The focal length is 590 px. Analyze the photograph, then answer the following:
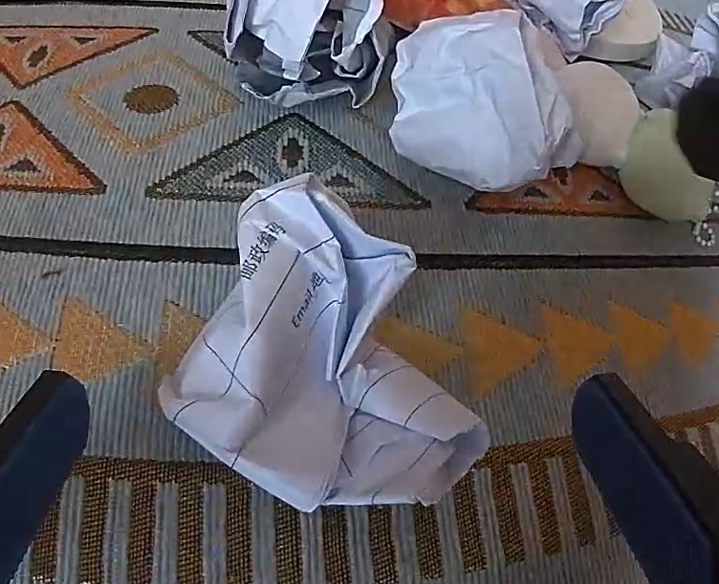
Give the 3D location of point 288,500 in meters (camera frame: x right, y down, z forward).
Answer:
(-0.014, 0.042, 0.112)

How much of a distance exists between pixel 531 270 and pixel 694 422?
0.241ft

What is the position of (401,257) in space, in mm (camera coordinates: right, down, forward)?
(9, -7, 122)

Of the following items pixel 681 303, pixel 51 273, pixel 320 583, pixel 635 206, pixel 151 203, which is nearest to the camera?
pixel 320 583

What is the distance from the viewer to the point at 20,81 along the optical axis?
6.89 inches

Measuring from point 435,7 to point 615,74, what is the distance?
76mm

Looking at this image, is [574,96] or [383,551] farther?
[574,96]

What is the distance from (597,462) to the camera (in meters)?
0.10

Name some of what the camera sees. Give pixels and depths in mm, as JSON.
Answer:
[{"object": "lone crumpled paper ball", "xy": [318, 350], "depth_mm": 125}]

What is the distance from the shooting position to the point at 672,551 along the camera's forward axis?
2.83 inches

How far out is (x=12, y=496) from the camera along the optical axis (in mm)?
74

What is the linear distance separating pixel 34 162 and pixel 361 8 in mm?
111

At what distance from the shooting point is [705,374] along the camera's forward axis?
0.562ft

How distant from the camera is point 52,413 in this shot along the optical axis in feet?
0.29

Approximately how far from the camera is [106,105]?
178 millimetres

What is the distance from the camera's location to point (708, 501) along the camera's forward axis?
7.0 cm

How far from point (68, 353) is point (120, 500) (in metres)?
0.04

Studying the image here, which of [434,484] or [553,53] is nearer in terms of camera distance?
[434,484]
